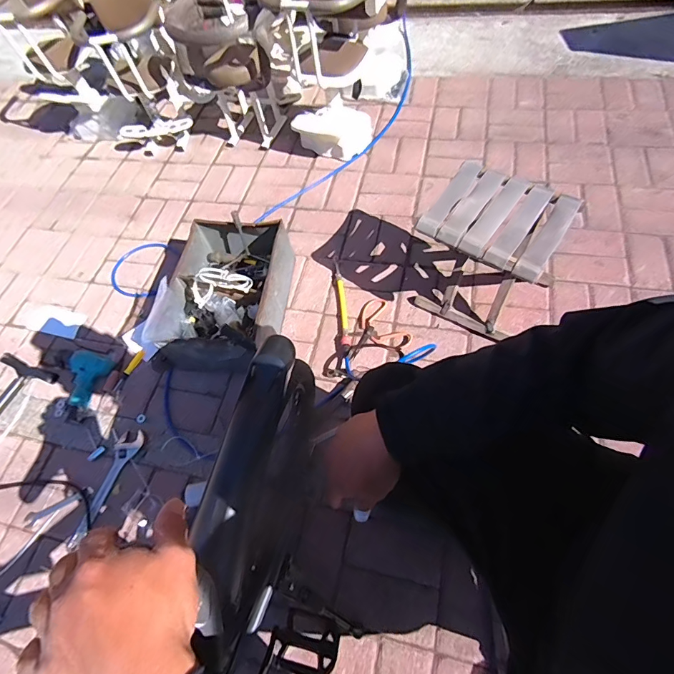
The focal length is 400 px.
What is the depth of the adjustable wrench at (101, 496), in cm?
99.0
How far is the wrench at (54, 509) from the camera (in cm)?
98.4
